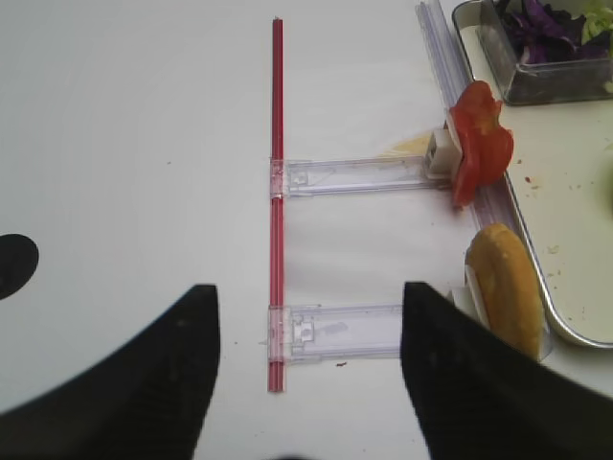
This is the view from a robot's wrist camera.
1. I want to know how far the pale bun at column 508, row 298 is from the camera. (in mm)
Maybe 254 millimetres.
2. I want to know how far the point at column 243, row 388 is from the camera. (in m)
The point at column 243, row 388 sits about 0.309 metres away.
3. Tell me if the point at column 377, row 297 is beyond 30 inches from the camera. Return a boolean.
false
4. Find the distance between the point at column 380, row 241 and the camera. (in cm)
Looks like 36.9 centimetres.
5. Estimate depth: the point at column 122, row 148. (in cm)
It's about 43.1 centimetres away.
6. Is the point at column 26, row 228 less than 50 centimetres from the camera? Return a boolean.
true
